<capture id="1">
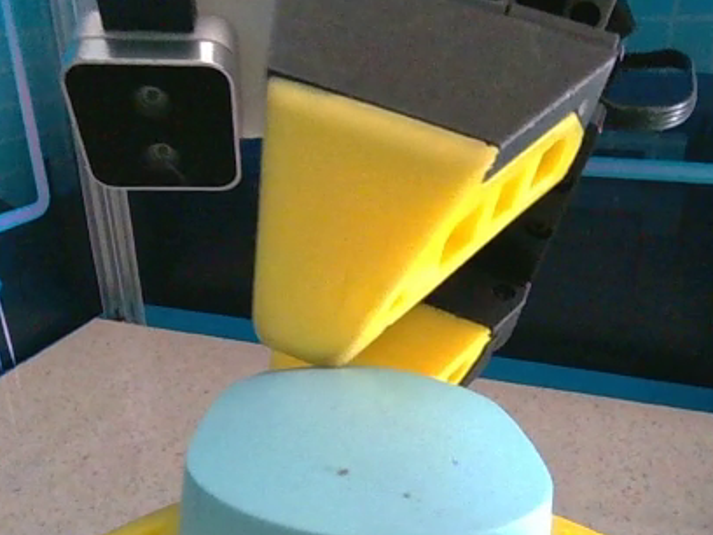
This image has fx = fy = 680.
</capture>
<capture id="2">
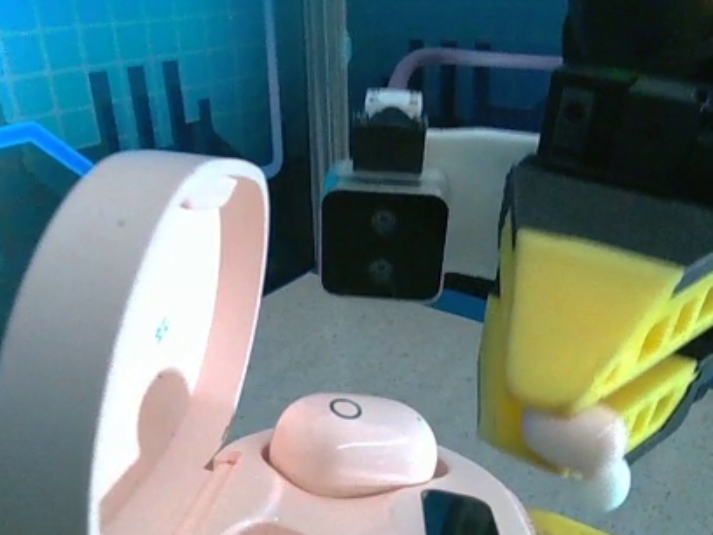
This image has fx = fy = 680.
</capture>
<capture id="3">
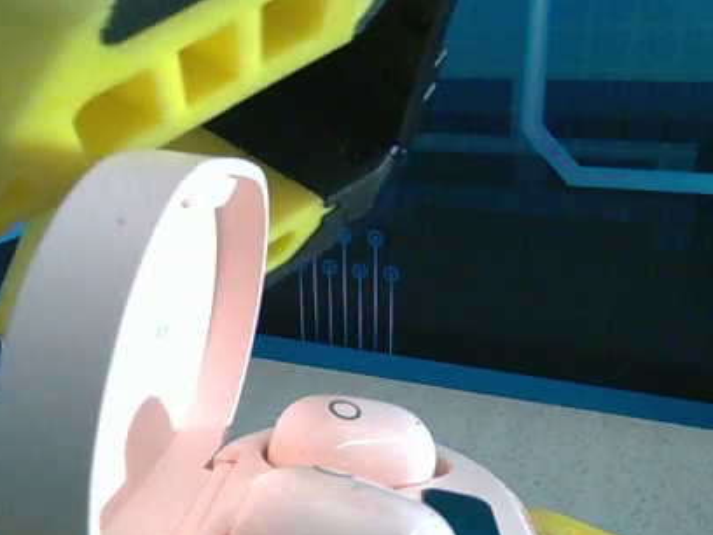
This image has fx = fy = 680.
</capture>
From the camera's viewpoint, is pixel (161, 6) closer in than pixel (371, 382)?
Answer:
Yes.
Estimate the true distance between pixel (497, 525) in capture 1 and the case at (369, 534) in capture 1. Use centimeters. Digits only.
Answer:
1.2
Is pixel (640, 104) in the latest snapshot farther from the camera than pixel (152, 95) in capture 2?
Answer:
No.
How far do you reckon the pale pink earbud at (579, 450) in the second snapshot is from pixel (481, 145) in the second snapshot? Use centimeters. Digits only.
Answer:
11.3
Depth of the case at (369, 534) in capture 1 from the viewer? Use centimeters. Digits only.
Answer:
5.6
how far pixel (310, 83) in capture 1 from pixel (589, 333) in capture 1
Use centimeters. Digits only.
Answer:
65.9
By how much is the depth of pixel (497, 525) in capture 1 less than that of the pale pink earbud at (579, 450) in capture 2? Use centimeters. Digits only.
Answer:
7.2
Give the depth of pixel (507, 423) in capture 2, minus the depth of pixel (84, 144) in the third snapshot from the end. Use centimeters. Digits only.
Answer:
-3.8
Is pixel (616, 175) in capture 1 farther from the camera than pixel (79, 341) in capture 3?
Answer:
Yes.
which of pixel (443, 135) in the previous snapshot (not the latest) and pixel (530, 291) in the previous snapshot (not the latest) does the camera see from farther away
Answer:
pixel (443, 135) in the previous snapshot (not the latest)
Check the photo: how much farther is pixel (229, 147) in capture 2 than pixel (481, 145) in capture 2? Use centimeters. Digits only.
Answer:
58.2
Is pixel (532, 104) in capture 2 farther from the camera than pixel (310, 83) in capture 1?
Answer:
Yes.
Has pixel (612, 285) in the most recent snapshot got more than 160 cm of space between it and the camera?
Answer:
No.
